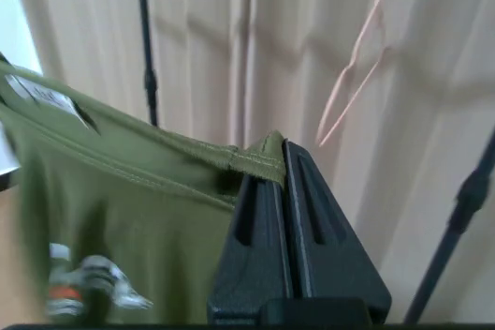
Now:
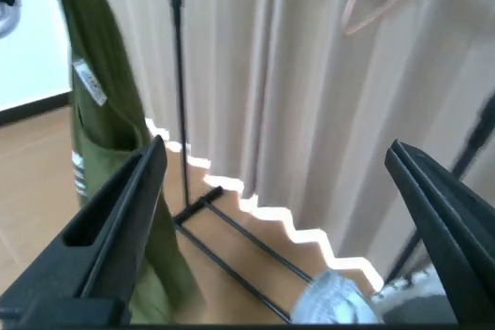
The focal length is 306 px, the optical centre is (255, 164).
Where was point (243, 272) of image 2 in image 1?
out of view
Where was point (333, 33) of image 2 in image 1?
[305, 109]
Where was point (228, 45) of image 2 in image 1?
[204, 122]
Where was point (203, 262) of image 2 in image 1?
out of view
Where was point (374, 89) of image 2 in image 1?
[350, 159]
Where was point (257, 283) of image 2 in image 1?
out of view
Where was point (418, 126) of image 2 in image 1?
[398, 192]
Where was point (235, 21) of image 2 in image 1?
[209, 100]
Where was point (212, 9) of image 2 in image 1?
[186, 90]
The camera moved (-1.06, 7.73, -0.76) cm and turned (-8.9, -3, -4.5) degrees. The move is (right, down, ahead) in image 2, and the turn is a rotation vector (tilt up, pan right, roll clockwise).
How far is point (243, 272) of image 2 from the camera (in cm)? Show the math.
Match in image 1: out of view, so can't triangulate
Depth ≈ 100.4 cm
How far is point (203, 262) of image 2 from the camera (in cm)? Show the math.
Match in image 1: out of view, so can't triangulate
Depth ≈ 102.5 cm
